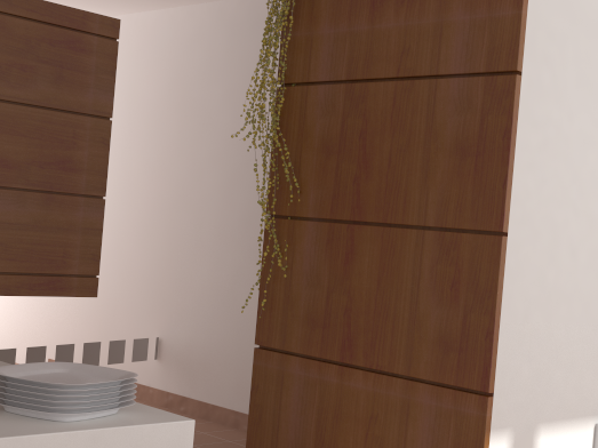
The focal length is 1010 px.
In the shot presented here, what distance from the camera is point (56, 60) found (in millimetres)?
4291

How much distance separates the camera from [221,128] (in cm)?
613

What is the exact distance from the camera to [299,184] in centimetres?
303

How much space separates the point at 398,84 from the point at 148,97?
4164 mm

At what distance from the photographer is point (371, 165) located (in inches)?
111

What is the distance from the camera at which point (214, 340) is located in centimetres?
604

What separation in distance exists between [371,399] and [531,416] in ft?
1.44

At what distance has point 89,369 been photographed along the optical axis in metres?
1.99

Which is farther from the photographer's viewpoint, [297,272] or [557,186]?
[297,272]

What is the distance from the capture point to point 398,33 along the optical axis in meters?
2.77

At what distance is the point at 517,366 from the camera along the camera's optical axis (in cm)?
254

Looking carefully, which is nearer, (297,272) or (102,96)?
(297,272)

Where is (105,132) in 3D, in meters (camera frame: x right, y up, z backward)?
(-0.82, 0.39, -4.46)

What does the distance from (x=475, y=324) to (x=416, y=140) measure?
53 cm

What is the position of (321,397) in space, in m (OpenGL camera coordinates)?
(0.07, -0.50, -2.90)

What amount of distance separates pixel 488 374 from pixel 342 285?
56cm

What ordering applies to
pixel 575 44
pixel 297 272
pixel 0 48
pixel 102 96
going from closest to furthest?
1. pixel 575 44
2. pixel 297 272
3. pixel 0 48
4. pixel 102 96

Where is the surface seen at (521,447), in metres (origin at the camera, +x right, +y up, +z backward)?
(0.58, -0.58, -2.57)

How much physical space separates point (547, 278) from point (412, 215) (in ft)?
1.29

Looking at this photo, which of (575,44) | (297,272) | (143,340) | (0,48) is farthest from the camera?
(143,340)

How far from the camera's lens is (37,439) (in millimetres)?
1693

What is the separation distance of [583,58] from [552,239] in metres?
0.50

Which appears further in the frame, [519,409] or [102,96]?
[102,96]
